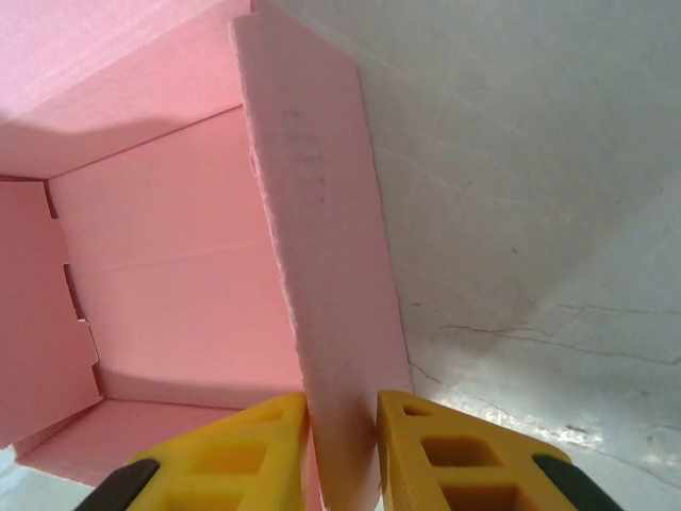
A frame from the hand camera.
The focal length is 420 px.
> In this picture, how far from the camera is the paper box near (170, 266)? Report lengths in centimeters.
It's 14.8cm away.
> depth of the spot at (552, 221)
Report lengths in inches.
That's 3.7in.
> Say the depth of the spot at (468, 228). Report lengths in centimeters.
10.2cm or so.
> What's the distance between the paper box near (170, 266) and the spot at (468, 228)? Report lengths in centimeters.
Somewhere around 10.3cm.
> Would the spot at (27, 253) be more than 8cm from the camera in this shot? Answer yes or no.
Yes
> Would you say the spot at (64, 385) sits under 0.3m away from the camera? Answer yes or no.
Yes
